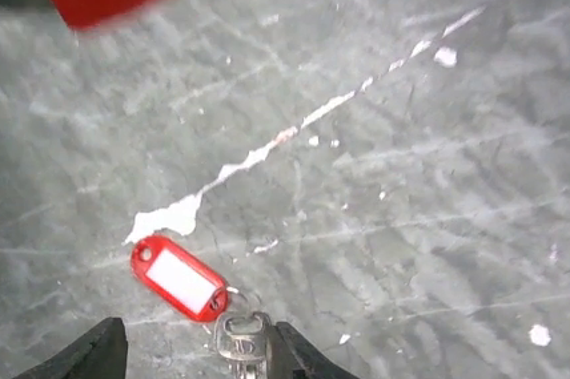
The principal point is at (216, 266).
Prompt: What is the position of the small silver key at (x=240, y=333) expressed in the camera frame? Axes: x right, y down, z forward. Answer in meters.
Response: (0.010, 0.027, 0.215)

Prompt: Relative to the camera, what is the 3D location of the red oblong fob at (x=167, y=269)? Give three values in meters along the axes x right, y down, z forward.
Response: (-0.021, 0.001, 0.224)

